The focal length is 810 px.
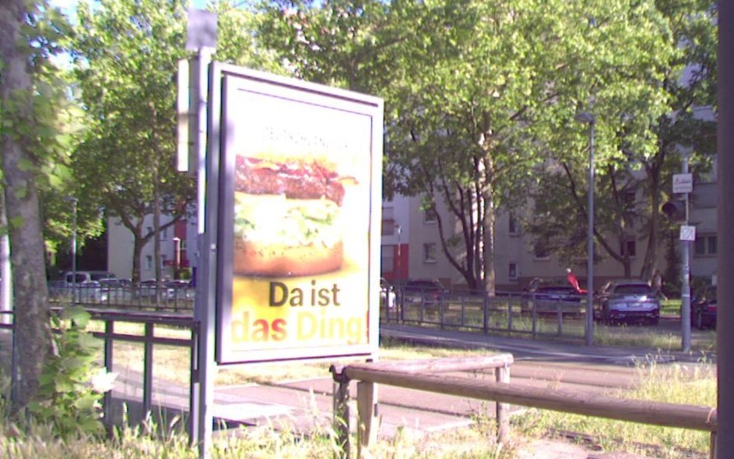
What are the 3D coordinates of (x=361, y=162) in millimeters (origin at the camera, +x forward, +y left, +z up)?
(6266, 26, 486)

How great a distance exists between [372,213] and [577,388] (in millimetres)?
4893

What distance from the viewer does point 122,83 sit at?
99.5 ft

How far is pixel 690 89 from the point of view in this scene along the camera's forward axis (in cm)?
3761

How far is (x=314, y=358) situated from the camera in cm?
595

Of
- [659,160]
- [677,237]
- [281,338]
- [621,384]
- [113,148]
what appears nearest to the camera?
[281,338]

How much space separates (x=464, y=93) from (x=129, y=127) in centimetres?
1671

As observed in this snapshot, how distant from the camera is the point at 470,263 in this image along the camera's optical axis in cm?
4391

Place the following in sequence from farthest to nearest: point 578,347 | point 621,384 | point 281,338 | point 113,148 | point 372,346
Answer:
point 113,148 → point 578,347 → point 621,384 → point 372,346 → point 281,338

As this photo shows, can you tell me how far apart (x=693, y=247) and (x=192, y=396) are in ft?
132

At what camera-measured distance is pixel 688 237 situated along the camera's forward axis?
146 ft

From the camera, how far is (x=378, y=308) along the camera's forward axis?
6.29 meters

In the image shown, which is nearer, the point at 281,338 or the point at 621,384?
the point at 281,338

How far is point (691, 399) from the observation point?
327 inches

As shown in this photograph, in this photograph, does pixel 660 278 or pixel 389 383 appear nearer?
pixel 389 383

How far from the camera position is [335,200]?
6125 millimetres

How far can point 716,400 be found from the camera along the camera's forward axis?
8057 millimetres

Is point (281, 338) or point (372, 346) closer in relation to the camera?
point (281, 338)

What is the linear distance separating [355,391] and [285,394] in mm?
840

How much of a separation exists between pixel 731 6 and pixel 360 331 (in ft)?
14.7

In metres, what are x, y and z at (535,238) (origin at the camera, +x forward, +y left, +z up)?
(46.07, -9.69, -0.48)

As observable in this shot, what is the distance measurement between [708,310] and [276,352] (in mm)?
19463

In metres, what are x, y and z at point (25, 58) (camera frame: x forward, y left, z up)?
(5.89, 2.25, 1.10)
